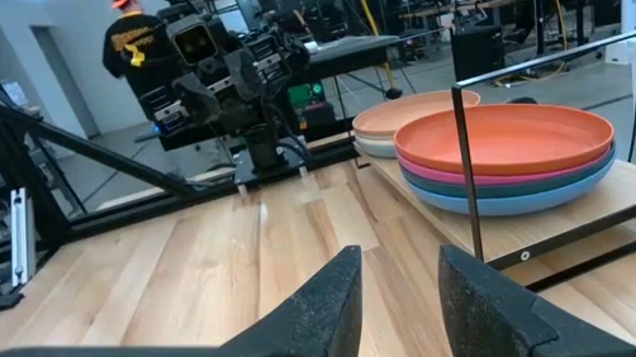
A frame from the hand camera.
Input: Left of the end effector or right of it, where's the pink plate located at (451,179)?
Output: right
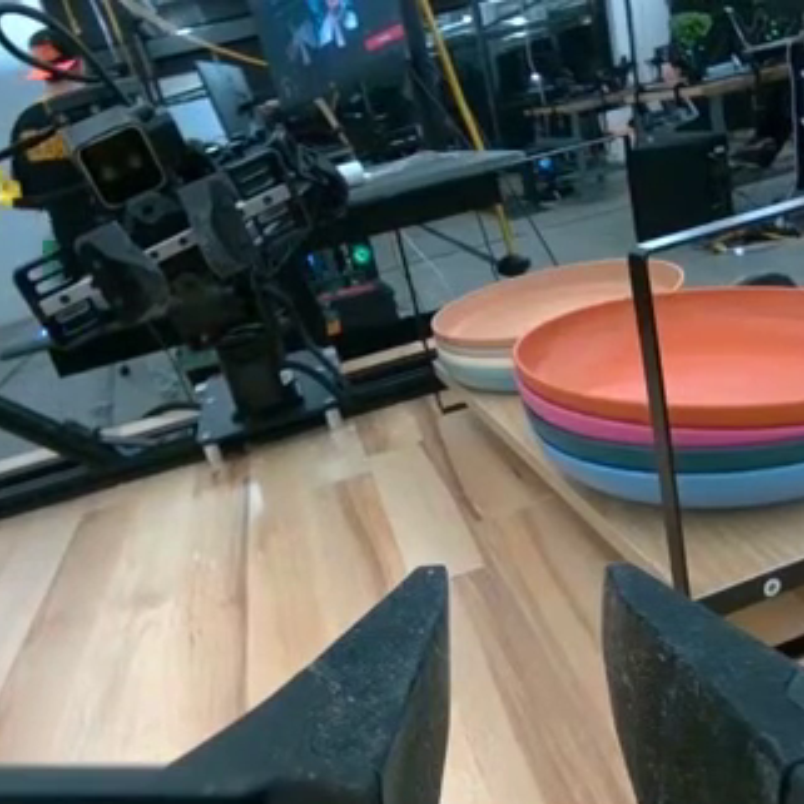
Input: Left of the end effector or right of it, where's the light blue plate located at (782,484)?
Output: right
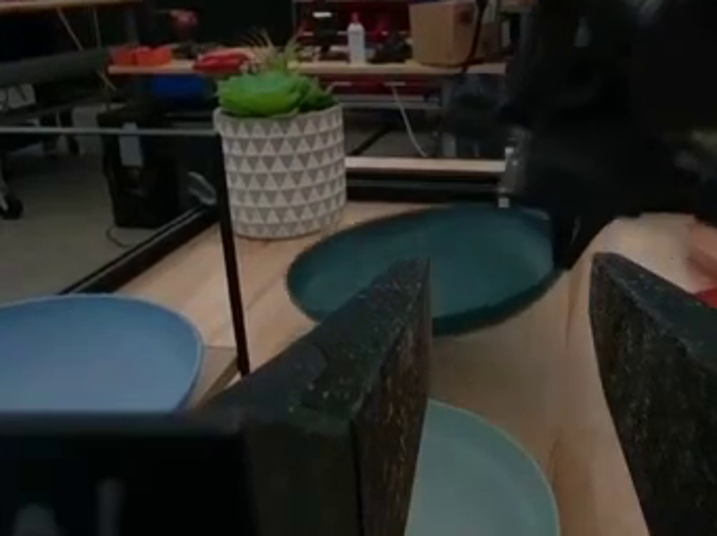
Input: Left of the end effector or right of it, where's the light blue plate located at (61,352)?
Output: left
